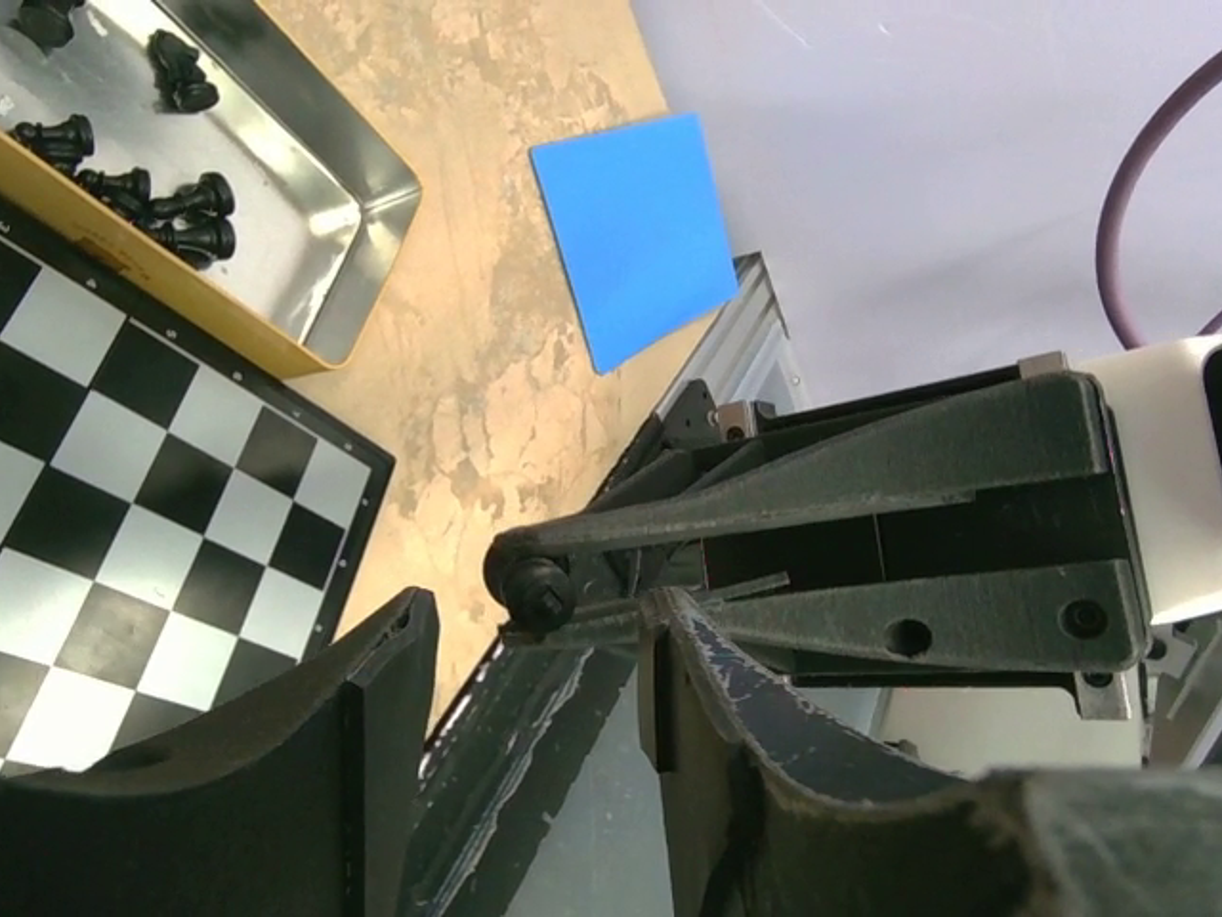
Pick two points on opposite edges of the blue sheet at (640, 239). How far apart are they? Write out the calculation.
Actual size ~ 15.9 cm
Edges: (613, 131), (664, 335)
Apparent size = sqrt((664 - 613)**2 + (335 - 131)**2) = 210 px
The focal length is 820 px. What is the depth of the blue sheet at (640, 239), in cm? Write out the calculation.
Distance = focal length * actual size / apparent size = 820 * 15.9 / 210 = 62.1 cm
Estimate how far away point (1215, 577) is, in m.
0.164
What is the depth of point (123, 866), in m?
0.048
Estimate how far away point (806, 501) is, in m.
0.169
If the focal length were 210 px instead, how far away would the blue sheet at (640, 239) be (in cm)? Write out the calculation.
Distance = focal length * actual size / apparent size = 210 * 15.9 / 210 = 15.9 cm
